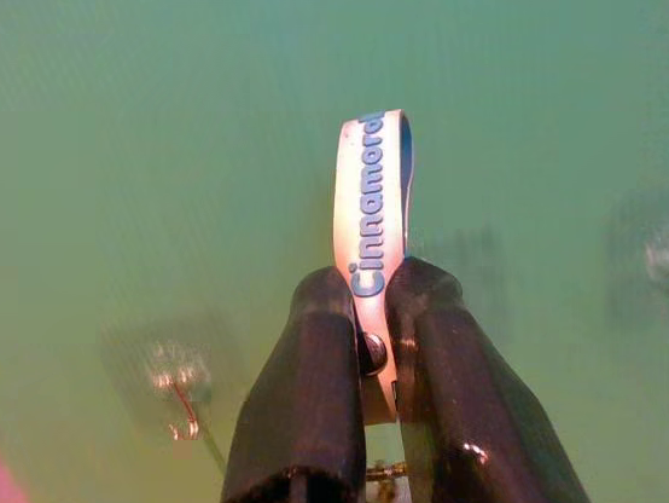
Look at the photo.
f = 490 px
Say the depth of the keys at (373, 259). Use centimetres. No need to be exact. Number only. 10
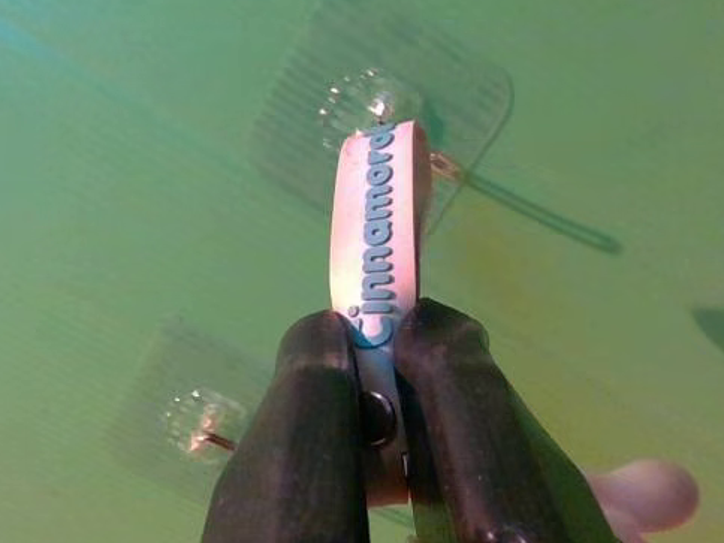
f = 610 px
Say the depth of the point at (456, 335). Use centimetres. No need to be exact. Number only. 8
